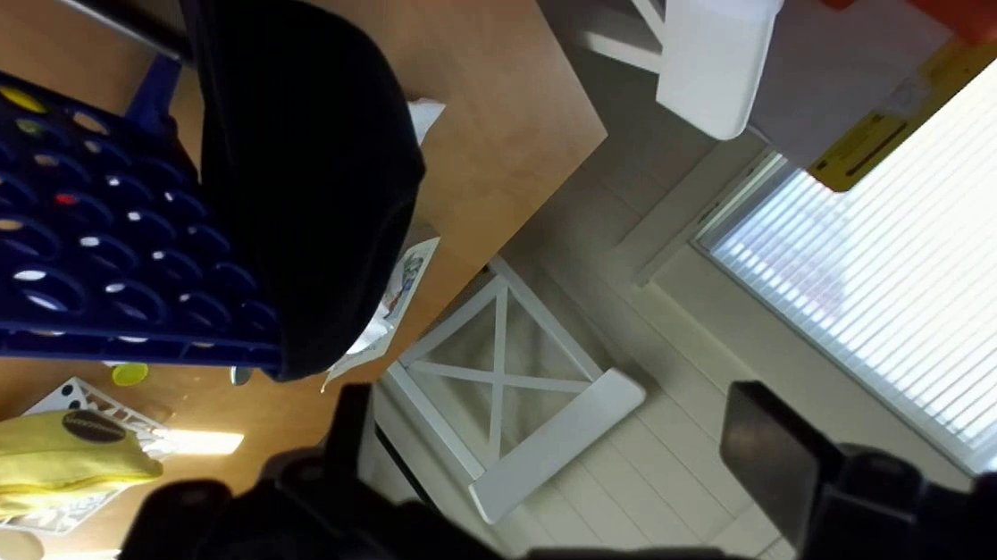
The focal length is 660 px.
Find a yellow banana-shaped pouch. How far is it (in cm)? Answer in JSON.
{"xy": [24, 463], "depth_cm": 55.4}
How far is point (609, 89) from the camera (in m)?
1.55
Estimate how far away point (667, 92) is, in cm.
69.8
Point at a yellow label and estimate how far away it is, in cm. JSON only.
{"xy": [868, 147], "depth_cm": 127.1}
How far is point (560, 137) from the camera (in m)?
0.79
